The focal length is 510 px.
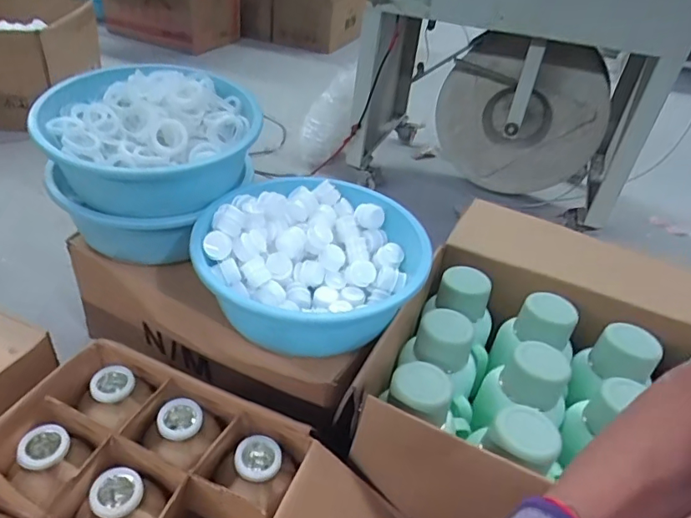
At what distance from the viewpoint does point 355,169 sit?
1728 mm

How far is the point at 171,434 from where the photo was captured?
2.133 feet

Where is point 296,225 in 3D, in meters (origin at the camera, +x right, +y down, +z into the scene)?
(-0.084, -0.056, 0.863)

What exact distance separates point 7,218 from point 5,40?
2.037ft

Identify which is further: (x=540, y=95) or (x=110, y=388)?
(x=540, y=95)

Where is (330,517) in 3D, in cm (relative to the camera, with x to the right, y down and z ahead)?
(-2.0, 32.3, 64.2)

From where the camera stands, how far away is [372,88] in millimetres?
1653

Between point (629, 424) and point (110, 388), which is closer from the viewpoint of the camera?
point (629, 424)

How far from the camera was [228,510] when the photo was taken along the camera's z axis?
612 millimetres

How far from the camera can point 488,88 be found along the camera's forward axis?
4.941 ft

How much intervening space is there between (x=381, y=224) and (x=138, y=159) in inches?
16.34

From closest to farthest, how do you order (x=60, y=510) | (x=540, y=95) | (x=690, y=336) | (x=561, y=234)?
(x=60, y=510) → (x=690, y=336) → (x=561, y=234) → (x=540, y=95)

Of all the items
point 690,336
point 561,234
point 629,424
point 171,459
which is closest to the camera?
point 629,424

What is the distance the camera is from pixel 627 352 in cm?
82.7

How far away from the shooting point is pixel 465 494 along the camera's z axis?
25.08 inches

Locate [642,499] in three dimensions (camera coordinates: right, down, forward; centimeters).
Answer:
(15.7, 12.8, 28.6)

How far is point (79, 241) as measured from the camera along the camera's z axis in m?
0.91

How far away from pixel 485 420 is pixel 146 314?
582 mm

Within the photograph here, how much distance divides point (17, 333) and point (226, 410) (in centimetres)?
33.3

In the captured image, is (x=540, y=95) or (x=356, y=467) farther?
(x=540, y=95)

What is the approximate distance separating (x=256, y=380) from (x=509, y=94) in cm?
113.2

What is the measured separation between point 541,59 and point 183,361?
1.11 m

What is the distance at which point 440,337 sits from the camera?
2.609ft
